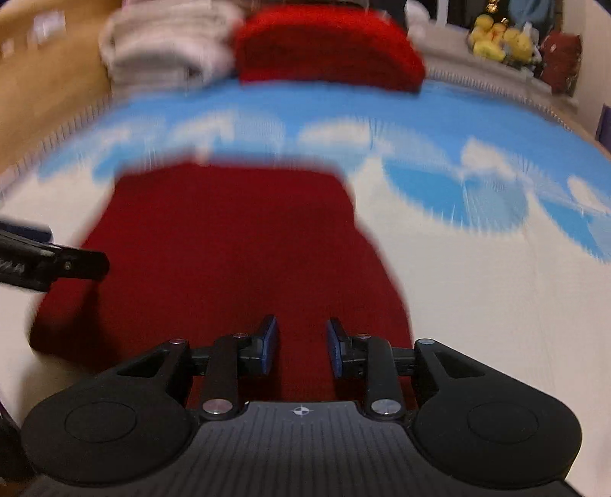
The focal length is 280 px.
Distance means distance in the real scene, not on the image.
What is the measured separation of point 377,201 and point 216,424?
0.34 m

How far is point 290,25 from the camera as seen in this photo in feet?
2.01

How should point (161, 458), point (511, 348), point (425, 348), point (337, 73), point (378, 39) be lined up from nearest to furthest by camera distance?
point (161, 458) < point (425, 348) < point (511, 348) < point (378, 39) < point (337, 73)

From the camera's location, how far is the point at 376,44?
2.030ft

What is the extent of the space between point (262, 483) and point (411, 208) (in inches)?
13.76

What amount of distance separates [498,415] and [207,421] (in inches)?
2.58

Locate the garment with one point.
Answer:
(229, 245)

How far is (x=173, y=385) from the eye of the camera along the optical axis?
6.6 cm

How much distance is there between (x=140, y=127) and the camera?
1.976ft

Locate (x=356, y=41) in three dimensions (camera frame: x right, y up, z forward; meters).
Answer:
(0.161, 0.589, 0.623)

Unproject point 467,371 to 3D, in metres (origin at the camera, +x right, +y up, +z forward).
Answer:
(0.050, -0.035, 0.069)

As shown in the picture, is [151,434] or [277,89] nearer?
[151,434]

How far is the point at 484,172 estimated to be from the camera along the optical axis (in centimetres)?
41.2

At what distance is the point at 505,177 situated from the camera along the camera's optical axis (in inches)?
15.92

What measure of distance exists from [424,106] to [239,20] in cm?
65.5

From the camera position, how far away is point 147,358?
7.7cm

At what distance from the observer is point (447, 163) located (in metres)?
0.42

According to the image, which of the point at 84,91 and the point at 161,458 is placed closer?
the point at 161,458
